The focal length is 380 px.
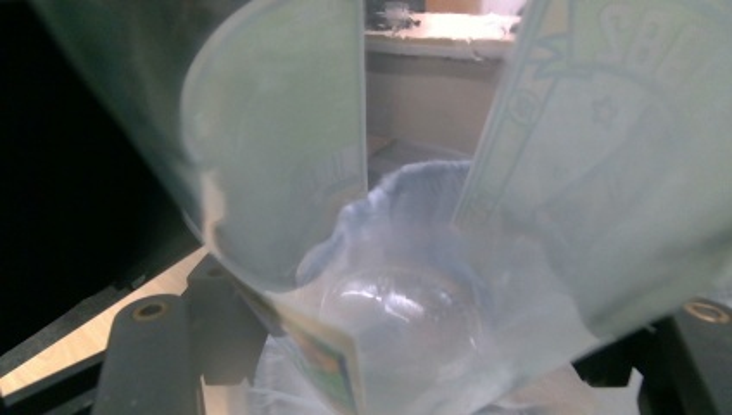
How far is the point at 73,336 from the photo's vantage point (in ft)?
1.716
